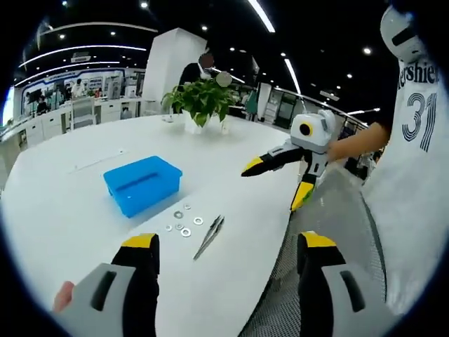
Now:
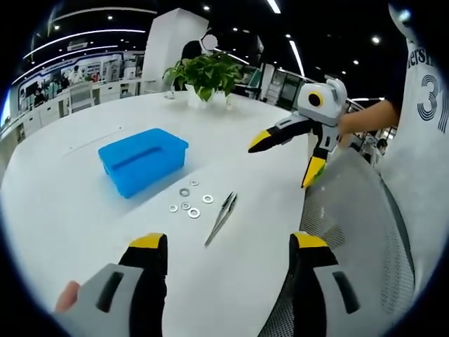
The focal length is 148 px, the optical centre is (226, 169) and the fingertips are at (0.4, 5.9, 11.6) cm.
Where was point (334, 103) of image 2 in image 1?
[324, 132]
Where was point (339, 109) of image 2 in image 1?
[328, 137]
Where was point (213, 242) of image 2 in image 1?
[201, 257]
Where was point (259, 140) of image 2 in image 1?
[252, 165]
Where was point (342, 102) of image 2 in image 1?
[332, 131]
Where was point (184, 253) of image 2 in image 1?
[175, 266]
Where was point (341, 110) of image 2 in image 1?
[330, 138]
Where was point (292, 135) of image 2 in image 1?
[284, 162]
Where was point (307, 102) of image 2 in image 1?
[298, 131]
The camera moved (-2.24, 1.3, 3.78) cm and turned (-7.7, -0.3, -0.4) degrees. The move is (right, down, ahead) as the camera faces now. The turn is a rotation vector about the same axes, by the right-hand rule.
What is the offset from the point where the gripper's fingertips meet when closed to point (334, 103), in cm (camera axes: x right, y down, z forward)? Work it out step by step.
In image 1: (324, 132)
Lens distortion: too large to triangulate
Depth by eye ≈ 17.0 cm
Right of the camera ≈ 17.2 cm
Down from the camera ≈ -10.4 cm
Offset = (right, down, depth) − fingertips = (17.2, -10.4, 17.0) − (0.4, 5.9, 11.6) = (16.8, -16.3, 5.4) cm
Would closing now pinch that exact spot? no
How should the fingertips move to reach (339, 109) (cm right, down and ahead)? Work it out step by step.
In image 1: (328, 137)
Lens distortion: too large to triangulate
Depth by eye ≈ 17.7 cm
Right of the camera ≈ 18.6 cm
Down from the camera ≈ -9.8 cm
Offset = (right, down, depth) − fingertips = (18.6, -9.8, 17.7) − (0.4, 5.9, 11.6) = (18.2, -15.7, 6.1) cm
Would closing now pinch that exact spot? no
